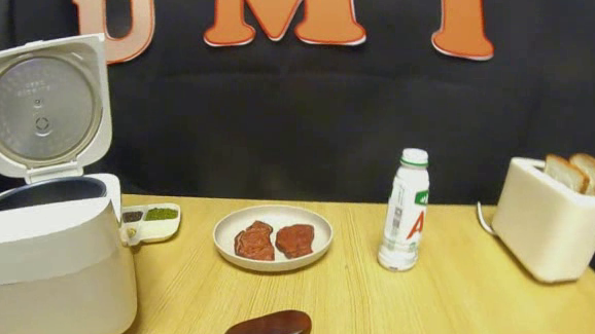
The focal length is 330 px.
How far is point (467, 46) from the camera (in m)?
0.541
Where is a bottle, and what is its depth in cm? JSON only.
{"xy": [409, 197], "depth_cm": 40.2}
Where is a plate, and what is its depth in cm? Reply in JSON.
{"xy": [281, 216], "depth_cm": 61.9}
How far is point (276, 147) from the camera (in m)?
0.750
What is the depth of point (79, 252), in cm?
25.9
